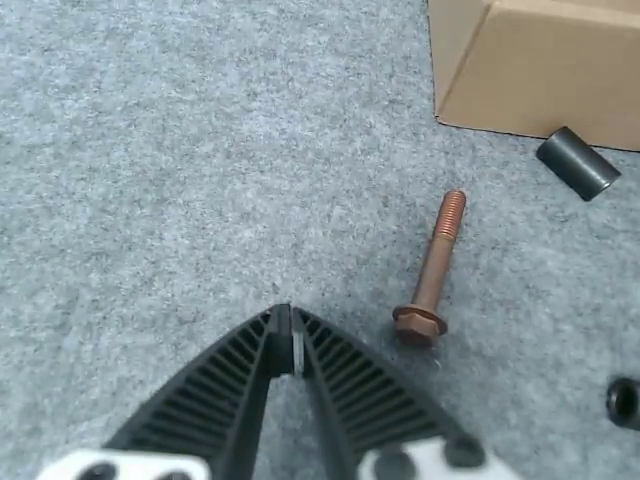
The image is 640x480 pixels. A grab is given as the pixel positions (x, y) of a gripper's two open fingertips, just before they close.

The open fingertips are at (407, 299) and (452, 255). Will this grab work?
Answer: No

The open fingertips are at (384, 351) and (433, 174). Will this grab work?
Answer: No

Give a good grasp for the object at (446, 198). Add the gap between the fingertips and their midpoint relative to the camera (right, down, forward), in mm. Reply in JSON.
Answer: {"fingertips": [[396, 249], [473, 275]], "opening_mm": 34, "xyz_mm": [49, 9, 191]}

